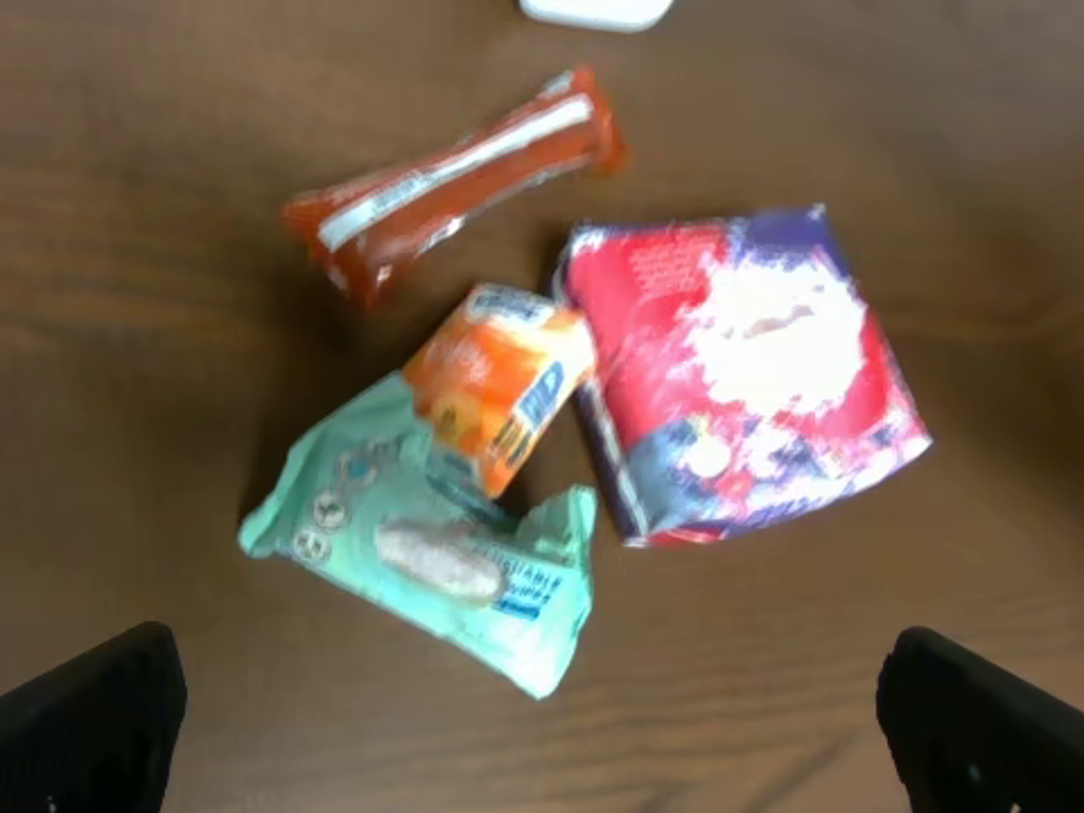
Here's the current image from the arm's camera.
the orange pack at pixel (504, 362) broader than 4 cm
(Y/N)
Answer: Y
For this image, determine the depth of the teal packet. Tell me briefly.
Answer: Depth: 23.0 cm.
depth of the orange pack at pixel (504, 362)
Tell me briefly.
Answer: About 25.9 cm from the camera.
